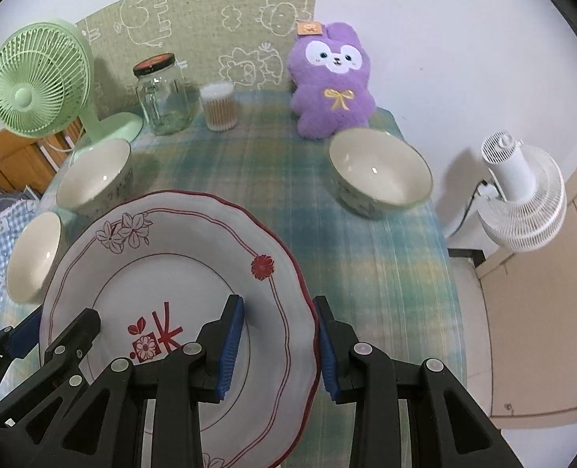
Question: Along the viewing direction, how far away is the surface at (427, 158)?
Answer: 56.6 cm.

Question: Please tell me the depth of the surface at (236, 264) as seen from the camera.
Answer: 12.3 cm.

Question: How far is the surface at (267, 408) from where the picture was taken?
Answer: 8.8 cm.

